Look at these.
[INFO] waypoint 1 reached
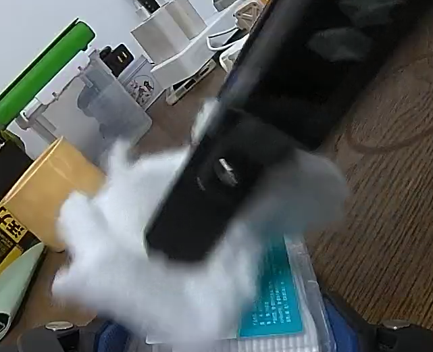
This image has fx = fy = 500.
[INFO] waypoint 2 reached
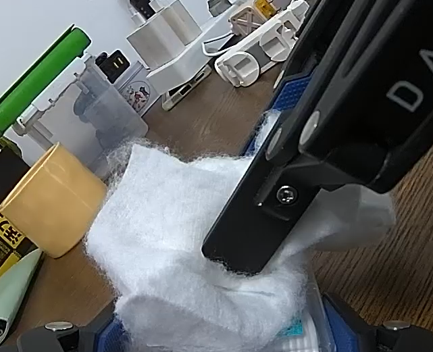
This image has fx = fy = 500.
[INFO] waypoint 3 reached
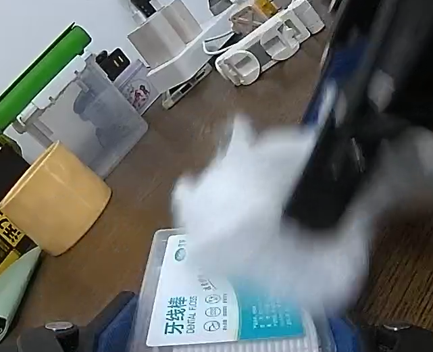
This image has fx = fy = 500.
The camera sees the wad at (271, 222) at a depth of 12.9 cm.
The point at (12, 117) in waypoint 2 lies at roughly 53.6 cm from the camera.
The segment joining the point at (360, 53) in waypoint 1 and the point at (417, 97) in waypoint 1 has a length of 16.9 cm.
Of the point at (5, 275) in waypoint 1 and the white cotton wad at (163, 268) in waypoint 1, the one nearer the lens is the white cotton wad at (163, 268) in waypoint 1.
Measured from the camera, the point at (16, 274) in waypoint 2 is 49.6 cm away.
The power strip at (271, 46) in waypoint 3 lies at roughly 42.7 cm from the camera.
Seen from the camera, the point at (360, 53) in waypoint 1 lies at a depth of 8.2 cm.
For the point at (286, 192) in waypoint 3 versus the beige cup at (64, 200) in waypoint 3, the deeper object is the beige cup at (64, 200) in waypoint 3.
